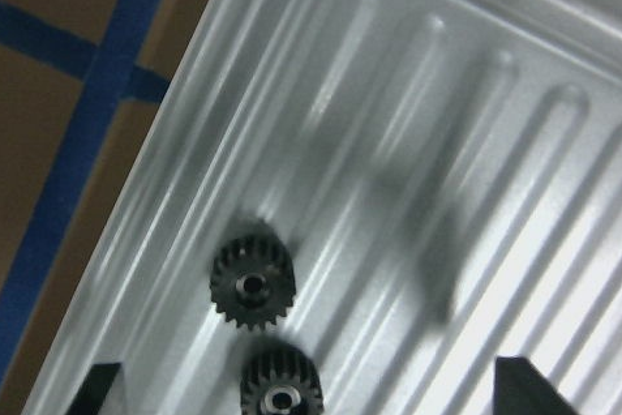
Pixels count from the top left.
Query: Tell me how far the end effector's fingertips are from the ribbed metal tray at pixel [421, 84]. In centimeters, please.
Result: Approximately 8.2 cm.
